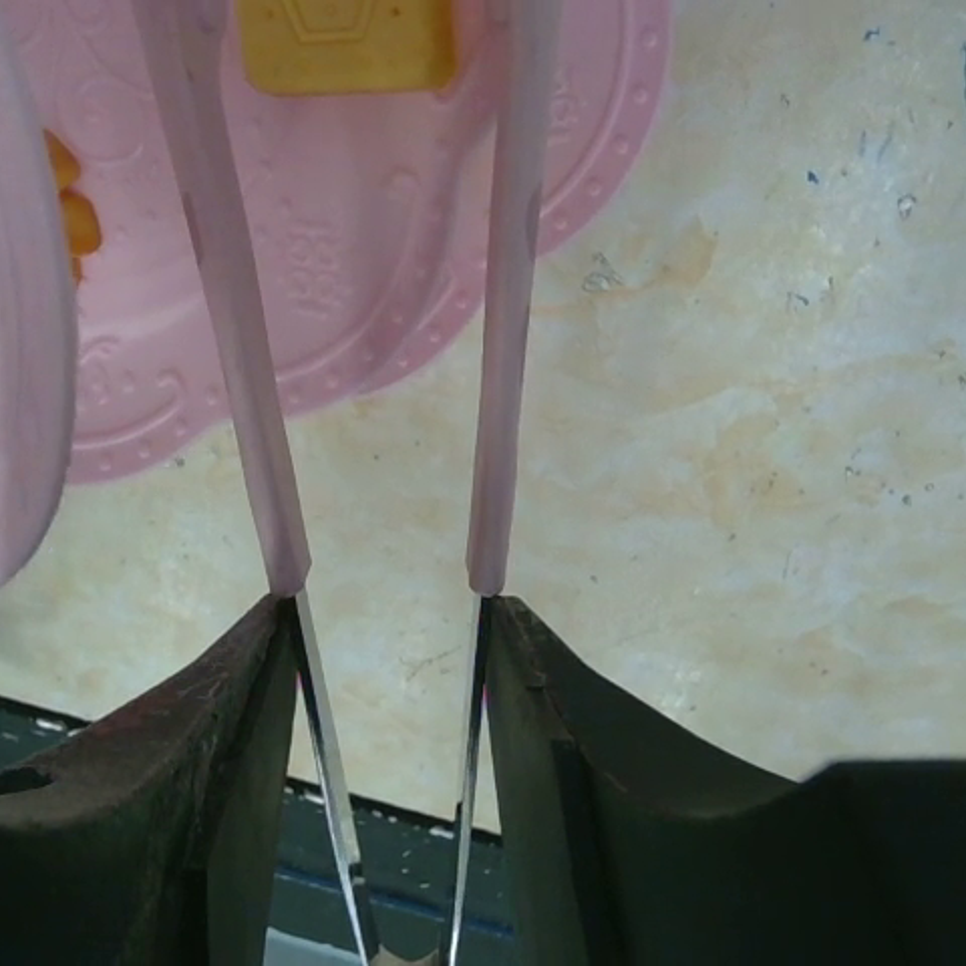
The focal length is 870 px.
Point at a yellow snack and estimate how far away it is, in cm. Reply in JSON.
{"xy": [347, 41], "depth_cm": 13.8}
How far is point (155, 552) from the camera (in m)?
0.357
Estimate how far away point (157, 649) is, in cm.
38.8
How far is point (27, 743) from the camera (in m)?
0.444
